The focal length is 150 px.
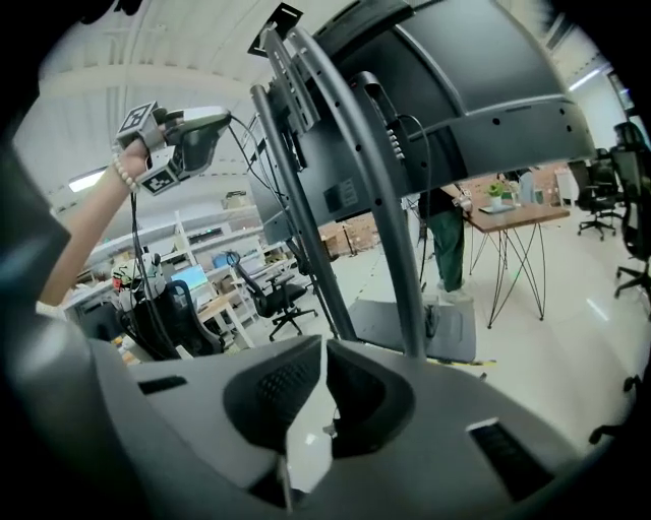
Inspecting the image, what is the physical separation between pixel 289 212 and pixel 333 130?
33.1 centimetres

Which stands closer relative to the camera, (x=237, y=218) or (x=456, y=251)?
(x=456, y=251)

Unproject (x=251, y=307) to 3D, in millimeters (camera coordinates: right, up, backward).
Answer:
(-1198, -804, -2310)

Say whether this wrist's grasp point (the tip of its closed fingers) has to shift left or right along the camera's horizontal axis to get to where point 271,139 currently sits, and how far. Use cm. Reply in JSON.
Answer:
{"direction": "left", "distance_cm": 13.5}

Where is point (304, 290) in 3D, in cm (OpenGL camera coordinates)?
(-24.3, -39.1, -179.1)

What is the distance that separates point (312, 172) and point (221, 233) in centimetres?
340.6

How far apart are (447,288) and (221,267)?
2940 mm

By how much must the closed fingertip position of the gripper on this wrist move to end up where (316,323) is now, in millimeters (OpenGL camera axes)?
(-92, -737, -1662)

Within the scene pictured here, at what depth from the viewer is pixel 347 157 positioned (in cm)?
31.9

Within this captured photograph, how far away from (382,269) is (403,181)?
98.38 inches

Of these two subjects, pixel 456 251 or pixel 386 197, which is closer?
pixel 386 197

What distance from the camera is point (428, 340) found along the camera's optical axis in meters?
0.354

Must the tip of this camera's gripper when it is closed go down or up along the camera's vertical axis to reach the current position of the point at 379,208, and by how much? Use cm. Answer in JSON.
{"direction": "up", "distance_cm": 13.1}

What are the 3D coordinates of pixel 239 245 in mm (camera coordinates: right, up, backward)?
(-1660, 252, -2752)

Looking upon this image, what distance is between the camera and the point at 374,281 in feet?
7.513

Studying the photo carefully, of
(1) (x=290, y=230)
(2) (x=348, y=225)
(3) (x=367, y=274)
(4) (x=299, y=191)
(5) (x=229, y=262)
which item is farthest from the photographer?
(2) (x=348, y=225)

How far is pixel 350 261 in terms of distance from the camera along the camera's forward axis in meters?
3.756

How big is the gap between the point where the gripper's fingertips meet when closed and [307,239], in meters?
0.295

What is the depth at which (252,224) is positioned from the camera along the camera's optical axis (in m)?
3.290

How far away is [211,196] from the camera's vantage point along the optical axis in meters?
2.634

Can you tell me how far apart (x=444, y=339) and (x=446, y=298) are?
127.7cm

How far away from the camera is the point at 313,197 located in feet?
1.427

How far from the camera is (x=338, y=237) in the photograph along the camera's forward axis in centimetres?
446.9

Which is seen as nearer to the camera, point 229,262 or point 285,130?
point 285,130

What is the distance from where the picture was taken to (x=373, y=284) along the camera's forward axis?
7.230 feet

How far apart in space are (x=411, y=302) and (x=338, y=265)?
3.561 meters

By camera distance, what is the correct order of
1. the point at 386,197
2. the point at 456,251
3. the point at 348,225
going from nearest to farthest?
the point at 386,197 < the point at 456,251 < the point at 348,225
